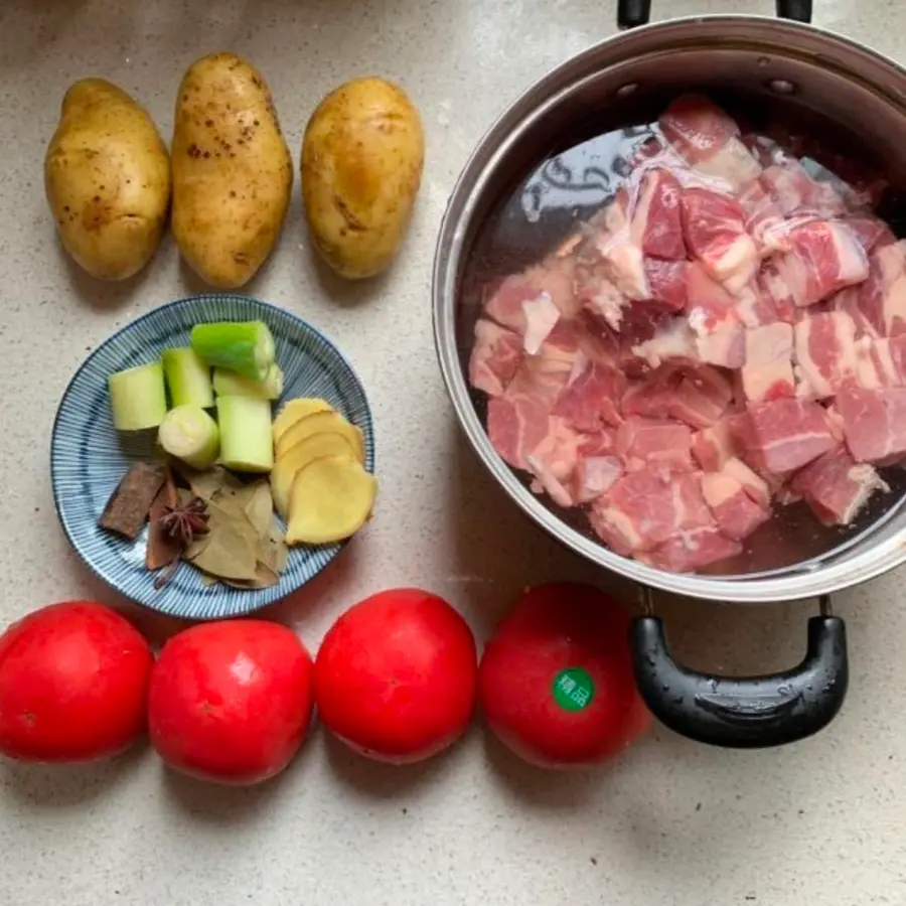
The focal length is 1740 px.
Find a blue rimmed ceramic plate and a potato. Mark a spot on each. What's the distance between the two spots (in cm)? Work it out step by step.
Blue rimmed ceramic plate: at (114, 452), depth ~ 83.4 cm
Potato: at (229, 170), depth ~ 81.3 cm
Difference across the image ~ 14.4 cm
Depth difference = 83.4 - 81.3 = 2.1 cm
Straight-line distance = sqrt(difference across the image**2 + depth difference**2) = sqrt(14.4**2 + 2.1**2) = 14.6 cm
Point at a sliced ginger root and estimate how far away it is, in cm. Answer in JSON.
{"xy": [329, 500], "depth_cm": 81.0}
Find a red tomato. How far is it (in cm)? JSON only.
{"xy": [563, 678], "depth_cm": 77.5}
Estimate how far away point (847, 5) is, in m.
0.854
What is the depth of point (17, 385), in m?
0.852
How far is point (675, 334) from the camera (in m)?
0.765
